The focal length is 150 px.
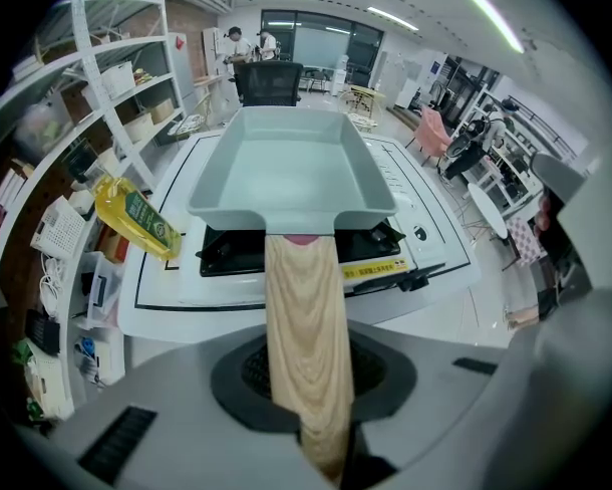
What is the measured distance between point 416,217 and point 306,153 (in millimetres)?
176

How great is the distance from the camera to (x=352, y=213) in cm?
10.3

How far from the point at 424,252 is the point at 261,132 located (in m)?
0.26

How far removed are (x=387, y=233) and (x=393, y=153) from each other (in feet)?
1.59

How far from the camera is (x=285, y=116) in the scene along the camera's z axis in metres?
0.16

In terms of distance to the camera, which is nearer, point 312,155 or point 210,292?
point 210,292

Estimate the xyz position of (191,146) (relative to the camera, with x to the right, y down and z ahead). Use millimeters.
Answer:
(-361, -310, 361)

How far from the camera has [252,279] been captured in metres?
0.13

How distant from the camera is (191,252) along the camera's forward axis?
0.14m

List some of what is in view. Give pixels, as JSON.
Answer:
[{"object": "wooden handle", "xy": [304, 299]}]

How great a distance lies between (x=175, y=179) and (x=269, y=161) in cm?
32.7

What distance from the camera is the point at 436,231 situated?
0.991 feet

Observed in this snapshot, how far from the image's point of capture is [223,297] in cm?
12.4

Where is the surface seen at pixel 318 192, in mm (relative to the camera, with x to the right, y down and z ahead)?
(12, -50, 140)

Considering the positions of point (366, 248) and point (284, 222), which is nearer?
point (284, 222)

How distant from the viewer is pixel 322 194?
5.49 inches

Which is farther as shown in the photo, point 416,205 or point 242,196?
point 416,205

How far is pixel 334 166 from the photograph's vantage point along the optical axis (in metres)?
0.15
